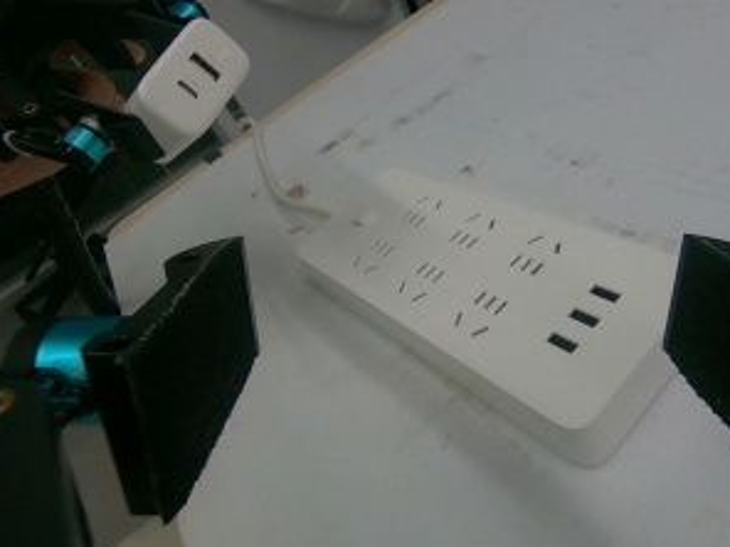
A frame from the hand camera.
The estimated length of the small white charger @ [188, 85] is 5 cm.
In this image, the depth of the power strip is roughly 24 cm.
